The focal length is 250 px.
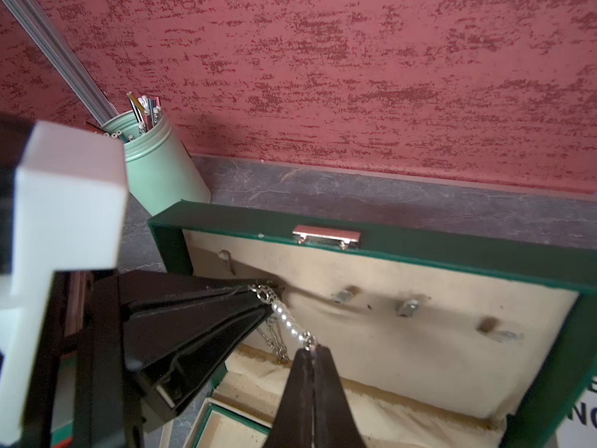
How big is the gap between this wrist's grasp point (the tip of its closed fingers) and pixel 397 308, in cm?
7.2

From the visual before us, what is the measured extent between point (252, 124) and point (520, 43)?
415mm

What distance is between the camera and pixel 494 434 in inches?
5.86

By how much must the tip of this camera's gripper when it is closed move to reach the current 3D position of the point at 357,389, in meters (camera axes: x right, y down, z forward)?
(0.039, 0.065, 0.090)

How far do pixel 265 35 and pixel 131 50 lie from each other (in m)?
0.287

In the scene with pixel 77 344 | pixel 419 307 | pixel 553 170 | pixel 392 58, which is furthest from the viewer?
pixel 553 170

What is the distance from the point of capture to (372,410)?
18.2 centimetres

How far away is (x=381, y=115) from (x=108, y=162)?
398mm

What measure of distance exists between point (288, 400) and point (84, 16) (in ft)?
2.208

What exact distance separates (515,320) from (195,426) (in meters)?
0.242

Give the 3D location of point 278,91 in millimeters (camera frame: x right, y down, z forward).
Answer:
(-34, -211, 426)

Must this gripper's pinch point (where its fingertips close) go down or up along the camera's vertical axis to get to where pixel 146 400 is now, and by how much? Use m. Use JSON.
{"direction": "down", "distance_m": 0.023}

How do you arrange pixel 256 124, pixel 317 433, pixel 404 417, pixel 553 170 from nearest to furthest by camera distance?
1. pixel 317 433
2. pixel 404 417
3. pixel 553 170
4. pixel 256 124

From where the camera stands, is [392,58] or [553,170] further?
[553,170]

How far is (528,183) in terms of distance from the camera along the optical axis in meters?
0.386

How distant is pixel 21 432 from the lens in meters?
0.086

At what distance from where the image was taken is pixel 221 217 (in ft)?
0.498

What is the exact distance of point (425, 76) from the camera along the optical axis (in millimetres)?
331

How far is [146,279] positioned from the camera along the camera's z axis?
13.0 cm

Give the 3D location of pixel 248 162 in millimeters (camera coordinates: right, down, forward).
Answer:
(-104, -122, 536)

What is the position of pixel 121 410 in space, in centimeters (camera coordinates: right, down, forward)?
(-5.9, 5.8, 8.8)

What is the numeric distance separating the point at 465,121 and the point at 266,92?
0.319 meters

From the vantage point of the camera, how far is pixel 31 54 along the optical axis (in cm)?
50.0

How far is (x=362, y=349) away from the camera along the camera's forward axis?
0.170 metres

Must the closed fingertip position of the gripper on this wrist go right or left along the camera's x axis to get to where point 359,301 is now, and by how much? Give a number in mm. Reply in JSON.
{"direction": "right", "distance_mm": 32}

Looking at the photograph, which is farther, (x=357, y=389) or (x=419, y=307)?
(x=357, y=389)
